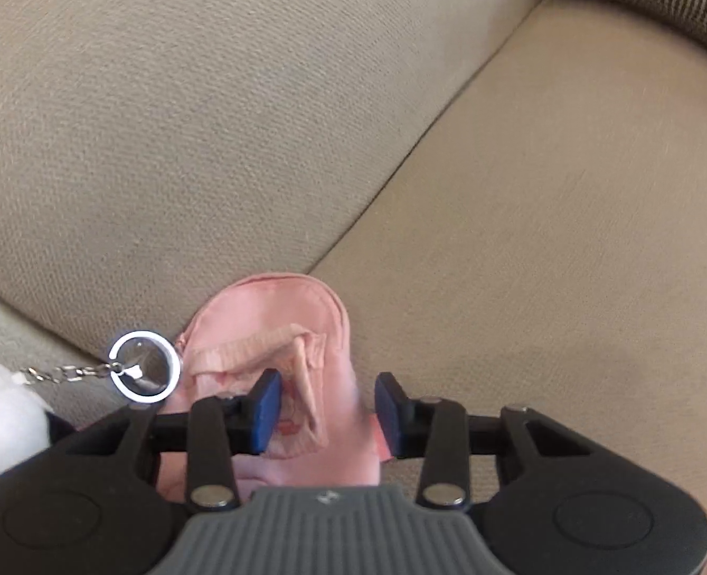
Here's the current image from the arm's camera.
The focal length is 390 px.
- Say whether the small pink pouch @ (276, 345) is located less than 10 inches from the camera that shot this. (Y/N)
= Y.
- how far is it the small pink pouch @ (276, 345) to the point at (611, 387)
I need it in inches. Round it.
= 6
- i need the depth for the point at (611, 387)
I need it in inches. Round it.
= 6
